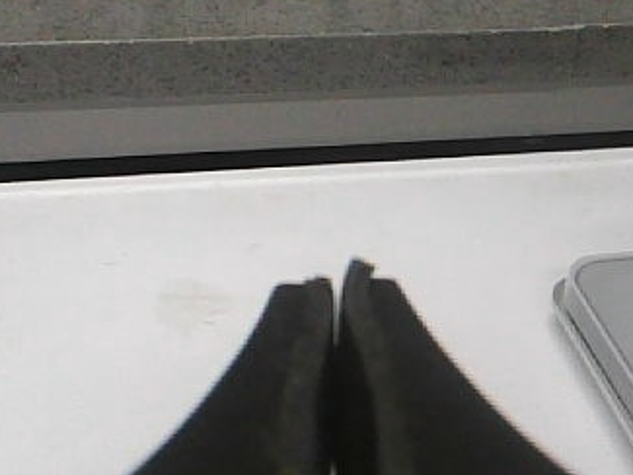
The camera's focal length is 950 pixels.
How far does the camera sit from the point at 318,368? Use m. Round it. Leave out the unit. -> 0.10
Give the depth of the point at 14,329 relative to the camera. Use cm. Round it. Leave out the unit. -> 50
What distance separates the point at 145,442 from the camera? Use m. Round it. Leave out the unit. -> 0.44
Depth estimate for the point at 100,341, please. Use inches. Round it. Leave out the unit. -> 19
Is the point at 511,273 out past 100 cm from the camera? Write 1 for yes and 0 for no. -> 0
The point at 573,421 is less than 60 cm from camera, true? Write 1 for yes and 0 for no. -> 1
